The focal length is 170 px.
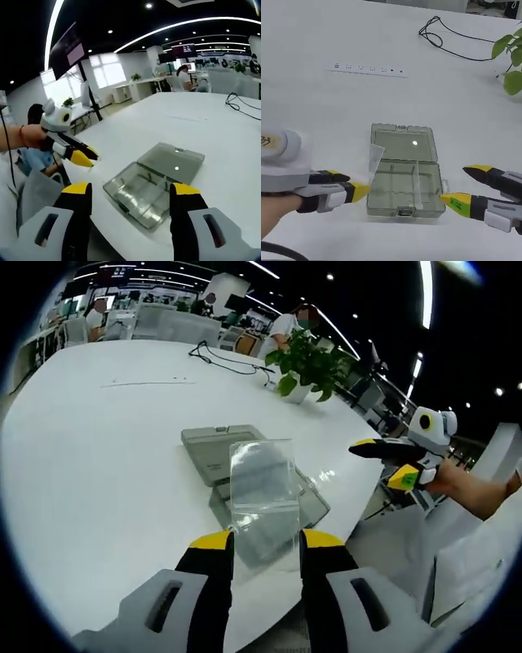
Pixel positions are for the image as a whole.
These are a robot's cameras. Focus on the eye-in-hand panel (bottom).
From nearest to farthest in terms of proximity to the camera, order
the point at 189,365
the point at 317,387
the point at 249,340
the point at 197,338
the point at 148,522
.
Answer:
the point at 148,522
the point at 189,365
the point at 317,387
the point at 197,338
the point at 249,340

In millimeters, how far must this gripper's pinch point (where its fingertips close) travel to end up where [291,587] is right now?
146

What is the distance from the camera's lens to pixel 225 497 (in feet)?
0.808

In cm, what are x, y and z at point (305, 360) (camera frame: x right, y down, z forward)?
(16.0, -37.2, 58.7)

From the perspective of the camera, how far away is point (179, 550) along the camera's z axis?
165 millimetres

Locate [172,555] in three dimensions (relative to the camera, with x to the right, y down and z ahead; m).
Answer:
(-0.108, 0.115, 0.156)

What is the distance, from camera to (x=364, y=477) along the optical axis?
546 millimetres

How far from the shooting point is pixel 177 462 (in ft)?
0.832

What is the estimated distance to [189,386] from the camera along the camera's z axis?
0.444 metres

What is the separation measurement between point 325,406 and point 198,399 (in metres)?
0.886

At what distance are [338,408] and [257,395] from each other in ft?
2.921

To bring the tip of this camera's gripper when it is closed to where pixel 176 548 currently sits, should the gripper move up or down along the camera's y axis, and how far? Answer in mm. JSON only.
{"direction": "down", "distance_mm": 52}

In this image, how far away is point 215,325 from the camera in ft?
2.964

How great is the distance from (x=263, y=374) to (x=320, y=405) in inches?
15.51

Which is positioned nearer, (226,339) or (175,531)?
(175,531)

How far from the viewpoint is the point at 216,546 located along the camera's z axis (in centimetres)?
8.3

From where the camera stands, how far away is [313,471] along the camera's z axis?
416 millimetres

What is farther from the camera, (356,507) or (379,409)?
(379,409)

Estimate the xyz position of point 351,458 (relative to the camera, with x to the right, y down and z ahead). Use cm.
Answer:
(34.4, 0.8, 61.6)

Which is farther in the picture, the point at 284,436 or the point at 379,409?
the point at 379,409

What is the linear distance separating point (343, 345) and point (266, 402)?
548.9cm

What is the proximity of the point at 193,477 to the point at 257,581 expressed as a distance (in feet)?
0.578

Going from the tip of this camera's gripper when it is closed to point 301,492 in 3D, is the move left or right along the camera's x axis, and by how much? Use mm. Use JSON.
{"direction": "right", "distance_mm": 63}

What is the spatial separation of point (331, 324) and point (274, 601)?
5.872 metres

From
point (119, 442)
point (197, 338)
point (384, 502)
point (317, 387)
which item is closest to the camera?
point (119, 442)

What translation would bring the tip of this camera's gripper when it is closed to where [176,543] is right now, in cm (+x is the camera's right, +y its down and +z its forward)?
(-11.0, 4.7, 5.2)

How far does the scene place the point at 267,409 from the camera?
555 mm
